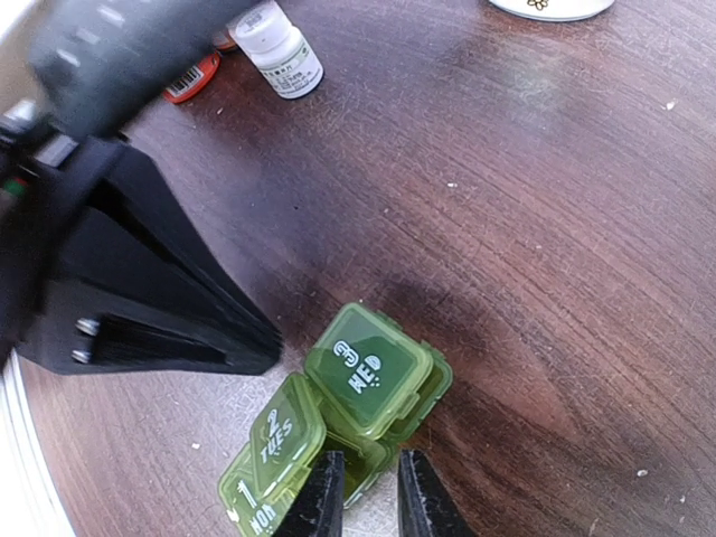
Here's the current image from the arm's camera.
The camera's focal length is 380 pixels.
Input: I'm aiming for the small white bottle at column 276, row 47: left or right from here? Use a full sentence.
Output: Measured against the claw, the small white bottle at column 276, row 47 lies left.
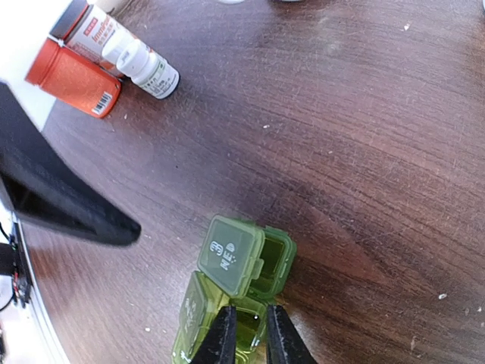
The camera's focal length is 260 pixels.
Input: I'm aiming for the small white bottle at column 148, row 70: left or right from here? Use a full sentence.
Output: Measured against the claw, the small white bottle at column 148, row 70 lies left.
